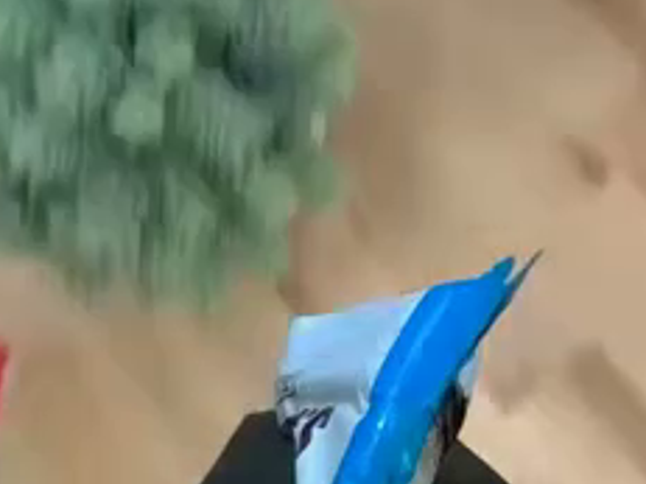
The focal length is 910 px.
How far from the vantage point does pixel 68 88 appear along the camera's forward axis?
253 millimetres

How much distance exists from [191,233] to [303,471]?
0.200 m

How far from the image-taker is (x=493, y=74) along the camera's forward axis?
14.28 inches

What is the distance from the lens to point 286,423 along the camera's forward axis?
9.6cm

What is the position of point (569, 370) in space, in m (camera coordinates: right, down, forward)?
(0.092, 0.049, 0.343)

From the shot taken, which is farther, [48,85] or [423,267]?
[423,267]

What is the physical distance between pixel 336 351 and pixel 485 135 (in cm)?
27.6

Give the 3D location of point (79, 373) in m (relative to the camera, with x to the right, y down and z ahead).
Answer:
(-0.109, 0.059, 0.401)

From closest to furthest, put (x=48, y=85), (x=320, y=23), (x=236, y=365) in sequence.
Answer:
(x=48, y=85) → (x=320, y=23) → (x=236, y=365)

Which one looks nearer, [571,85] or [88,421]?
[571,85]

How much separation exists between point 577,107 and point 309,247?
0.384 feet

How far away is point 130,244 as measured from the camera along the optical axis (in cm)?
27.0

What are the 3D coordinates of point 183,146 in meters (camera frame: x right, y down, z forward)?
(-0.042, -0.028, 0.272)

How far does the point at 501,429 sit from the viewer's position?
1.141 ft

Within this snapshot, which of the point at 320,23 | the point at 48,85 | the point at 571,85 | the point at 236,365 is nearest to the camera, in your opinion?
the point at 48,85

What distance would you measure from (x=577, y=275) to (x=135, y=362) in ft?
0.618

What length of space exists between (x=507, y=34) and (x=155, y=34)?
15.5 centimetres

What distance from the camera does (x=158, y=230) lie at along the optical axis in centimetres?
28.0

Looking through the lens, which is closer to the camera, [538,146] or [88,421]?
[538,146]

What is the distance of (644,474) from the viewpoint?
332 millimetres

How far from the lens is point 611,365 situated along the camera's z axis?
339mm

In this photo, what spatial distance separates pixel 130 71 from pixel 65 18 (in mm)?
26

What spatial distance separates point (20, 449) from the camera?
406 mm
